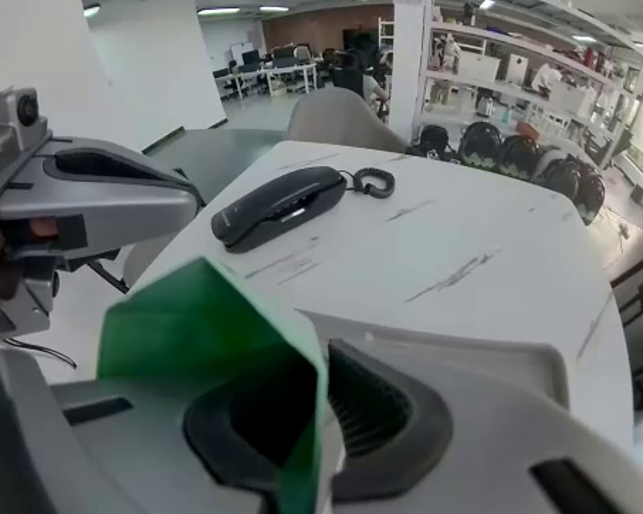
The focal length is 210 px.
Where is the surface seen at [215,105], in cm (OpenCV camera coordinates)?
(-211.9, -293.8, 336.8)

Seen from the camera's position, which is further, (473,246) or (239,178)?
(239,178)

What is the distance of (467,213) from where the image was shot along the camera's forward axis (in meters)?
0.289

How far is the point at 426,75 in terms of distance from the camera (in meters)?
1.342

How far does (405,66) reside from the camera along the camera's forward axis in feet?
4.326

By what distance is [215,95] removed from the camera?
10.704 ft

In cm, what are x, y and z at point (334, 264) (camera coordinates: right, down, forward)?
(1.5, 0.9, 25.8)

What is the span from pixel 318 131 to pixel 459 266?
0.703 meters

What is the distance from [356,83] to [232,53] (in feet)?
16.921

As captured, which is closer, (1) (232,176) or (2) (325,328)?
(2) (325,328)

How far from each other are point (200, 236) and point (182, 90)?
14.019 ft

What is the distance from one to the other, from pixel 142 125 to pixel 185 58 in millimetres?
1449

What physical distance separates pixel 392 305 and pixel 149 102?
420.6cm

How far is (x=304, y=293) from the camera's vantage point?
0.781 feet

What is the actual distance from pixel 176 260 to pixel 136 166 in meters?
0.213

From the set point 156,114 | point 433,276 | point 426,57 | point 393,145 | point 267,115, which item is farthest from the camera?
point 267,115

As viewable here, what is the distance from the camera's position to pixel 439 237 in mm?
267

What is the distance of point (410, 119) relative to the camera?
168.8 cm

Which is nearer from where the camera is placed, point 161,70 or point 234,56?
point 161,70

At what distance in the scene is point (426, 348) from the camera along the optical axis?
180mm

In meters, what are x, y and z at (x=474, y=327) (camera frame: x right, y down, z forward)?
(0.160, 0.077, 0.195)

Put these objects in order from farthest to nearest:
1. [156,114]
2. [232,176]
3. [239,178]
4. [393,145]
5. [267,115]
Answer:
[267,115] > [156,114] > [232,176] > [393,145] > [239,178]

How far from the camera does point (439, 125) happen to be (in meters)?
1.636
